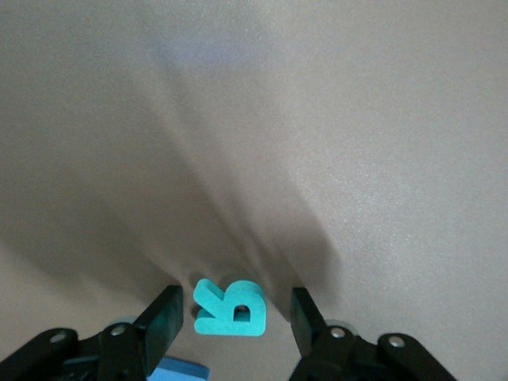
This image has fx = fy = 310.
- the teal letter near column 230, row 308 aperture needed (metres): 0.030
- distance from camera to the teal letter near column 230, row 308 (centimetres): 14.4
